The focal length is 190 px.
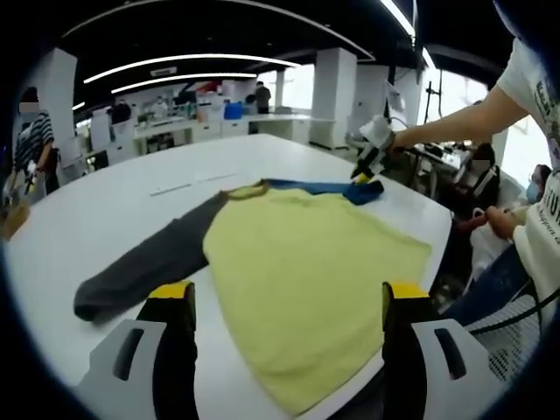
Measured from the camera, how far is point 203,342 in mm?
149

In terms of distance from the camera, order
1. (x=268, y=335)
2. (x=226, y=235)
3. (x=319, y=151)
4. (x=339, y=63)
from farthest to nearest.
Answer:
(x=339, y=63) > (x=319, y=151) > (x=226, y=235) > (x=268, y=335)

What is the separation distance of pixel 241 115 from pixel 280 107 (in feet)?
6.593

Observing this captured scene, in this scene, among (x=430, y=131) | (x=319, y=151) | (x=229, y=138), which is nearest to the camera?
(x=430, y=131)

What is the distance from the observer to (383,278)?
0.242 m

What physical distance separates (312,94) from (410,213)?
179.62 inches

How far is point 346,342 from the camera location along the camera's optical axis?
16.1 centimetres

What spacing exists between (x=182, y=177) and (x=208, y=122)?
76.17 inches

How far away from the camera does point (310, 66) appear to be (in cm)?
419.3

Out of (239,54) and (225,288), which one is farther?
(239,54)

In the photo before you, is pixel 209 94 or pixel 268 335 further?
pixel 209 94

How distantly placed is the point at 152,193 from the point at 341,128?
4.302 metres

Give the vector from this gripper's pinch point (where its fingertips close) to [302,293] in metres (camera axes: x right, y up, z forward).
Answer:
(0.021, -0.062, 0.098)

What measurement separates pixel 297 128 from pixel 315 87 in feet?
6.259

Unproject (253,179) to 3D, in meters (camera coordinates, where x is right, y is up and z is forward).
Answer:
(-0.100, 0.077, 0.526)

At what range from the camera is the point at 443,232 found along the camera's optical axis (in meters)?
0.345

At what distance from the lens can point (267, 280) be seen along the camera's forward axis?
9.32 inches

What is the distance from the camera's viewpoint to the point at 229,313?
0.615 ft

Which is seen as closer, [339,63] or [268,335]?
[268,335]

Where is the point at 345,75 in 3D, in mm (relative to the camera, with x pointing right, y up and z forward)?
(1337, 3055, 3415)

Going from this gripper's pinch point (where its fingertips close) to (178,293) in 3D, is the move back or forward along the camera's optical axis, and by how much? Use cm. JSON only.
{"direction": "back", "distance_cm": 4.4}

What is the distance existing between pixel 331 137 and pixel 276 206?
3912 mm

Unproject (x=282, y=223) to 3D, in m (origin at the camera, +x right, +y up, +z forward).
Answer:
(-0.011, -0.032, 0.350)

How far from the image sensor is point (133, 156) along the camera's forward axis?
1.585 metres

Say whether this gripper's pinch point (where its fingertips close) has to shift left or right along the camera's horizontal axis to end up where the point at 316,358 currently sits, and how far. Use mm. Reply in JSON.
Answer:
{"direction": "right", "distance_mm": 32}

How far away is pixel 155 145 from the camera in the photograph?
11.807 ft

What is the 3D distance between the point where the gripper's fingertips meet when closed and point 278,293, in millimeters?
115
